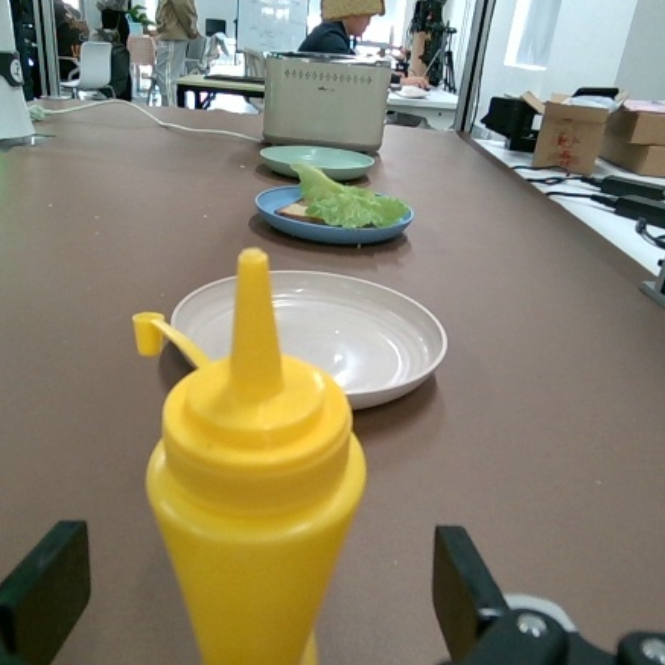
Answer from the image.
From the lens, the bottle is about 10.7 cm away.
